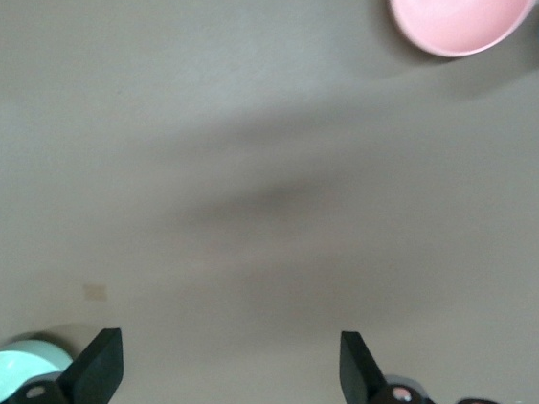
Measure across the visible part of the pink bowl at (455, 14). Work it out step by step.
True size ≈ 12.2 cm
Edge pixels: (393, 14), (527, 14)
Size in the image = 527 - 393 = 134 px
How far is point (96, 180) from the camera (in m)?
0.449
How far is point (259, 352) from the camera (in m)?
0.514
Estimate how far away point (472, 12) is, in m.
0.376
